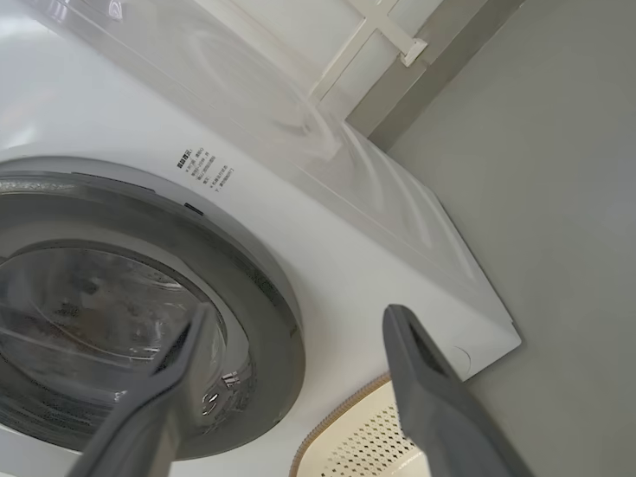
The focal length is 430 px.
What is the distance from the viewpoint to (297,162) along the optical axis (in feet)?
1.455

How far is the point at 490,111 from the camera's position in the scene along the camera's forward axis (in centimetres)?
84.9

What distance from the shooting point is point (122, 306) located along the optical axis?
56.8 cm

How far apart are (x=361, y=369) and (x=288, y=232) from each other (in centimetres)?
22.9

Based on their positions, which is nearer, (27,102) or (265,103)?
(27,102)

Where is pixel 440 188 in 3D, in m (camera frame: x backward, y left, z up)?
(-0.860, -0.237, 0.098)

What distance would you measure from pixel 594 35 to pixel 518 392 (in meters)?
0.584

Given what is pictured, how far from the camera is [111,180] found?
0.351m

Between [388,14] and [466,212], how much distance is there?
52.9 cm

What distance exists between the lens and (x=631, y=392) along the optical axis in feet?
1.436

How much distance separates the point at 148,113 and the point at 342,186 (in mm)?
219

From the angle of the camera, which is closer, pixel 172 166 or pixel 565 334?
pixel 172 166

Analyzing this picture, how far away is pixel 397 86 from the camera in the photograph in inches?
41.23

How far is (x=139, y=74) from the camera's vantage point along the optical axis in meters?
0.344

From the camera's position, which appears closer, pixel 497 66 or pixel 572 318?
pixel 572 318

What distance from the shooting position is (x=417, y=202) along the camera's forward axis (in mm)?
670

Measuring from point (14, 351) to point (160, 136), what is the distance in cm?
37.4

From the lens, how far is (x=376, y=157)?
69.1cm

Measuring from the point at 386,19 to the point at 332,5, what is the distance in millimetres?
134

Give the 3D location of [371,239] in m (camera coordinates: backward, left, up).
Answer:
(-0.437, -0.053, -0.001)

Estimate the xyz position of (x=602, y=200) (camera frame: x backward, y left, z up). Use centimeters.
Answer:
(-56.7, -36.2, 4.8)

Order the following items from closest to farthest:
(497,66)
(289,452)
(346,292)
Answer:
(346,292) < (289,452) < (497,66)

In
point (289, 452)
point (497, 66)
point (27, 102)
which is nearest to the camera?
point (27, 102)
